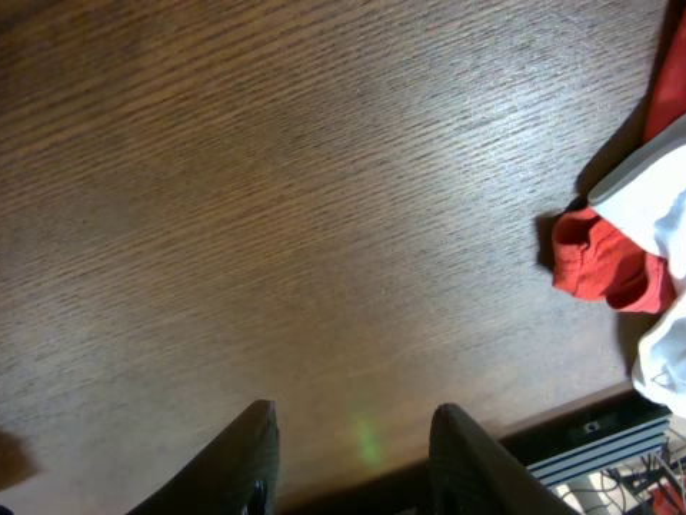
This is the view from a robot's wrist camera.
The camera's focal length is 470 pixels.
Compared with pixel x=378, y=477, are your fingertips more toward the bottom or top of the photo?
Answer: top
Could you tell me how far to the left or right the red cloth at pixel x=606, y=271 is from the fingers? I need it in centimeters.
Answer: 10.7 to the right
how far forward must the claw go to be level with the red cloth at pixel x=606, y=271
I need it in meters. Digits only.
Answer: 0.105
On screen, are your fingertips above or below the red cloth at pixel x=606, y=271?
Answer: below
